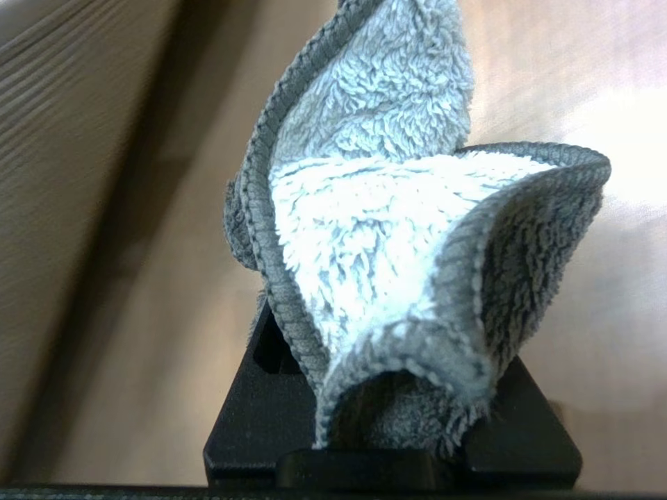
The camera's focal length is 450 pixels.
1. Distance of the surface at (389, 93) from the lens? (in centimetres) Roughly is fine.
12 cm
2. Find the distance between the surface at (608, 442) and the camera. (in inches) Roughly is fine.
5 in
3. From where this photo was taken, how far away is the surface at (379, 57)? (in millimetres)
117 mm
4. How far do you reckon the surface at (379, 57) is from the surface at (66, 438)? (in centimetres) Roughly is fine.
30 cm
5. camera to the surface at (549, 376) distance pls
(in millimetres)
143 mm
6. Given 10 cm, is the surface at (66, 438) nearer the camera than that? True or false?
False
